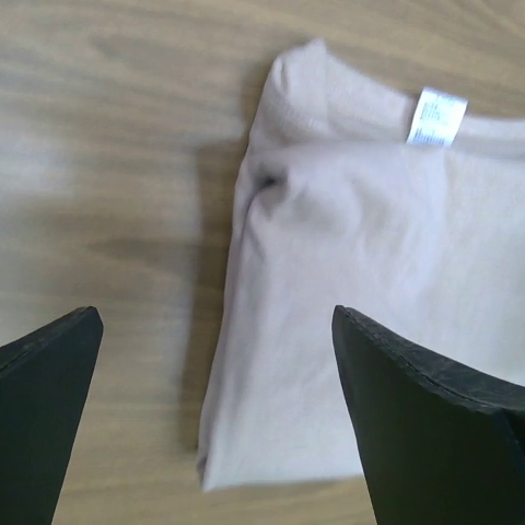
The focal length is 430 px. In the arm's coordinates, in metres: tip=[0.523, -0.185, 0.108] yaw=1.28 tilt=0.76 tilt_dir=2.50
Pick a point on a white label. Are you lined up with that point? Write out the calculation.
White label: at (440, 112)
Spot straight below the gripper: (173, 271)
Error right in the picture ≈ 0.155 m
Error up in the picture ≈ 0.086 m
Picture right, in the arm's axes = (cos(yaw), sin(yaw)) = (cos(1.28), sin(1.28)) = (0.287, 0.958)
Picture up, in the arm's axes = (-sin(yaw), cos(yaw)) = (-0.958, 0.287)
Move = error right × picture right + error up × picture up = 0.155 × (0.287, 0.958) + 0.086 × (-0.958, 0.287) = (-0.038, 0.173) m
Target = tip + move = (0.523, -0.185) + (-0.038, 0.173) = (0.485, -0.012) m
Distance to move = √((-0.038)² + 0.173²) = 0.177 m
Lined up (within 0.02 m)? 0.177 ≥ 0.02, so no
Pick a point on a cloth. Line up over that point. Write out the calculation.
Cloth: at (450, 243)
Spot straight below the gripper: (173, 271)
Error right in the picture ≈ 0.165 m
Error up in the picture ≈ 0.010 m
Picture right, in the arm's axes = (cos(yaw), sin(yaw)) = (cos(1.28), sin(1.28)) = (0.287, 0.958)
Picture up, in the arm's axes = (-sin(yaw), cos(yaw)) = (-0.958, 0.287)
Move = error right × picture right + error up × picture up = 0.165 × (0.287, 0.958) + 0.010 × (-0.958, 0.287) = (0.038, 0.161) m
Target = tip + move = (0.523, -0.185) + (0.038, 0.161) = (0.561, -0.024) m
Distance to move = √(0.038² + 0.161²) = 0.165 m
Lined up to begin with (within 0.02 m)? 0.165 ≥ 0.02, so no
